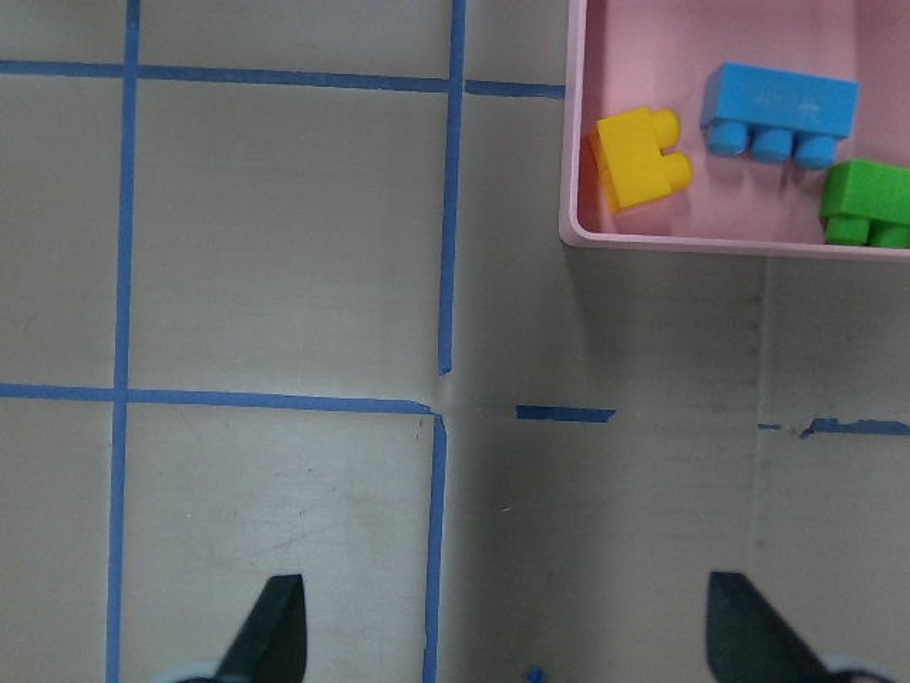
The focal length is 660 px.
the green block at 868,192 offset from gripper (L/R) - right by 27 cm
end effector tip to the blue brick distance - 42 cm
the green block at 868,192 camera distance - 46 cm
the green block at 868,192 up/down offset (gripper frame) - up by 13 cm
